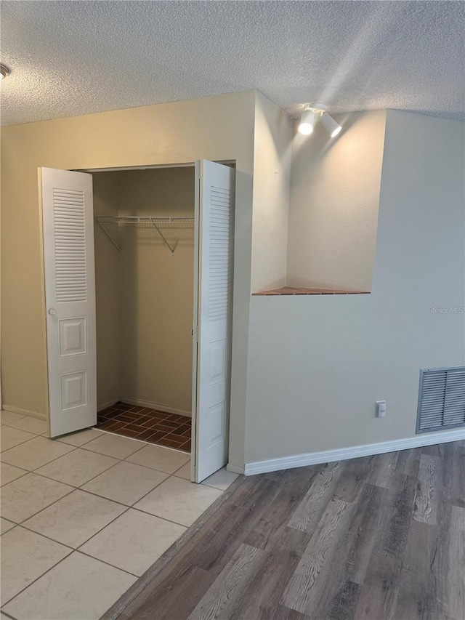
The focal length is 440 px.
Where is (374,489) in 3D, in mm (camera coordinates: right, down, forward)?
(886, 1119, 2740)

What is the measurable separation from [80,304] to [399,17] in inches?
107

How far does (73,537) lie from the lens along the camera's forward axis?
2229 millimetres

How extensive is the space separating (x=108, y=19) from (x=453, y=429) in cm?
349

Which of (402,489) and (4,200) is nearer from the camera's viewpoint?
(402,489)

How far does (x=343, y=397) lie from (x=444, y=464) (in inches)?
33.4

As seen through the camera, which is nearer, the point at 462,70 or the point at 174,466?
the point at 462,70

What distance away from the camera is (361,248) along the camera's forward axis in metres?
3.04

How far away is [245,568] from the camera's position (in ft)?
6.73

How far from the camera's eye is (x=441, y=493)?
270 cm

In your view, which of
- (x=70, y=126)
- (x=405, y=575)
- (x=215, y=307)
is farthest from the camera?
(x=70, y=126)

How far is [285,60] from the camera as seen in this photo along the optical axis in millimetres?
2154

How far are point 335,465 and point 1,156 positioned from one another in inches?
140

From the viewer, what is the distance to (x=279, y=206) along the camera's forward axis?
9.99 feet

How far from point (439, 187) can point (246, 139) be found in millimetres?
1470

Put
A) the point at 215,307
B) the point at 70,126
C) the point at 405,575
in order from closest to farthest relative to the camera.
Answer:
1. the point at 405,575
2. the point at 215,307
3. the point at 70,126

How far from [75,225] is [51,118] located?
0.82m

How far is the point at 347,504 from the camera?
258 cm

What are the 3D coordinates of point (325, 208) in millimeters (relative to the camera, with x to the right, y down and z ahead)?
(661, -720, 3111)

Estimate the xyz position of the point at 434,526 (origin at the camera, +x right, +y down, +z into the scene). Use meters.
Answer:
(1.10, 1.18, 2.39)

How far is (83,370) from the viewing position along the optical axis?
137 inches

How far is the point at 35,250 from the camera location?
359 cm

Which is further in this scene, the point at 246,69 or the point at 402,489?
the point at 402,489
